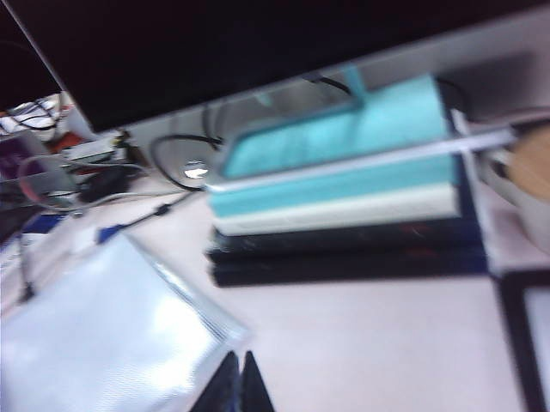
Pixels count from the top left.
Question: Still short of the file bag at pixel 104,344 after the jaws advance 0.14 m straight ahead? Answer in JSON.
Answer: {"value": true}

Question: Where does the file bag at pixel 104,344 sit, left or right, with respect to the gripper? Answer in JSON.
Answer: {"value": "left"}

